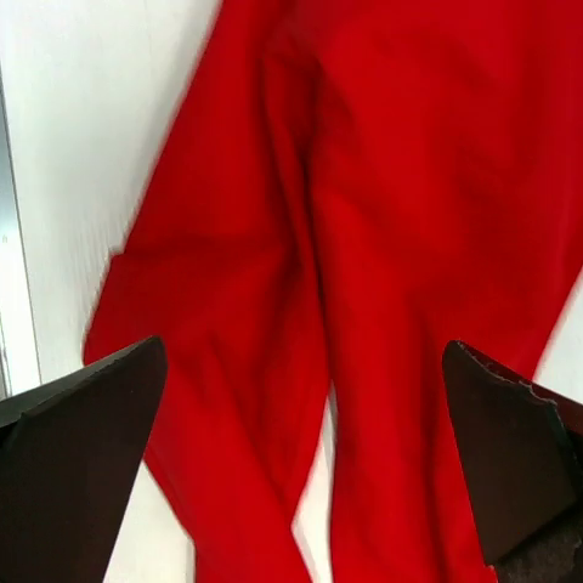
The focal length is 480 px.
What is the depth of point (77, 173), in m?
0.29
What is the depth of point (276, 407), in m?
0.30
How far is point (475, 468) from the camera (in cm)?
12.1
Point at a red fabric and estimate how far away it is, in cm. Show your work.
Position in the image: (391, 179)
Opposite edges: (157, 167), (551, 330)
Size in the image = sqrt((551 - 157)^2 + (330 - 167)^2) = 426 px
Real size: about 27.2 cm
Depth = focal length * real size / size in the image = 480 * 27.2 / 426 = 30.6 cm
